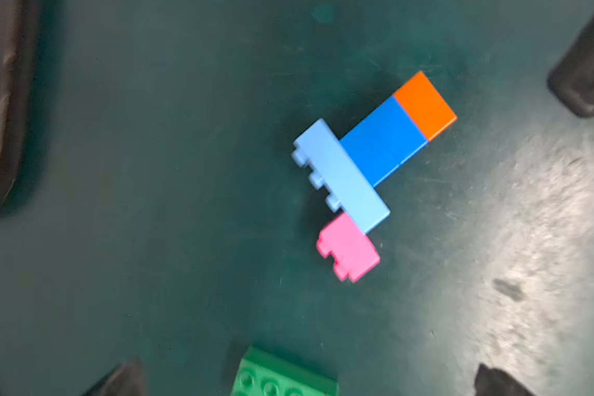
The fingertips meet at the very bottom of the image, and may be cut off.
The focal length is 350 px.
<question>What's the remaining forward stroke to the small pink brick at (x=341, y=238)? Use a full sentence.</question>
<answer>Projected onto the approach axis, the distance from the fingertips to the small pink brick at (x=341, y=238) comes to 9.7 centimeters.</answer>
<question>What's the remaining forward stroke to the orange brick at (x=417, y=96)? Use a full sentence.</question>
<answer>Projected onto the approach axis, the distance from the fingertips to the orange brick at (x=417, y=96) comes to 11.8 centimeters.</answer>
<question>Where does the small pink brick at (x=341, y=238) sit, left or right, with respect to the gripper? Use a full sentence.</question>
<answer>Aligning the TCP with the small pink brick at (x=341, y=238) requires a shift to the right.</answer>
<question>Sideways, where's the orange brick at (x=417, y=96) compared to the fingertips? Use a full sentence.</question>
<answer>The sideways correction needed to align the end effector with the orange brick at (x=417, y=96) is 5.4 centimeters right.</answer>
